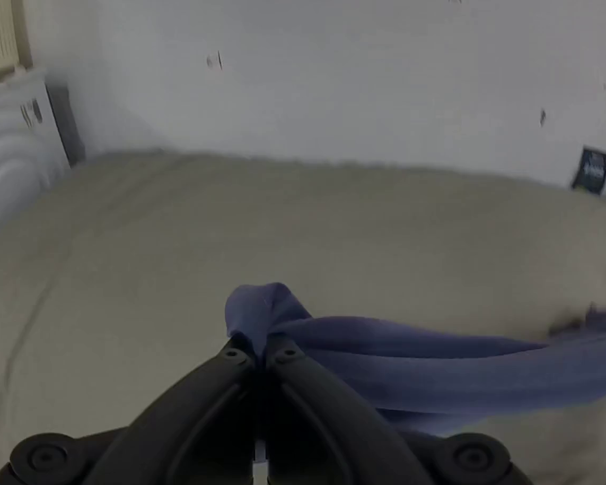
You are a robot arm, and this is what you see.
What distance separates the point at (252, 129) from the camera, in millimetres? Number only. -> 863
Give me the range from the camera to the point at (34, 1). Use millimetres. Number only. -> 538
Which is farther out, the point at (41, 358) or the point at (67, 296)? -> point at (67, 296)
Quick one: depth of the point at (160, 153), in millimetres? Number only. -> 641
What distance separates the point at (505, 316) from the camera, in millimetres? Number only. -> 338
How far away does the point at (380, 29) sit from the point where this was shot, in millimetres? Number only. -> 629
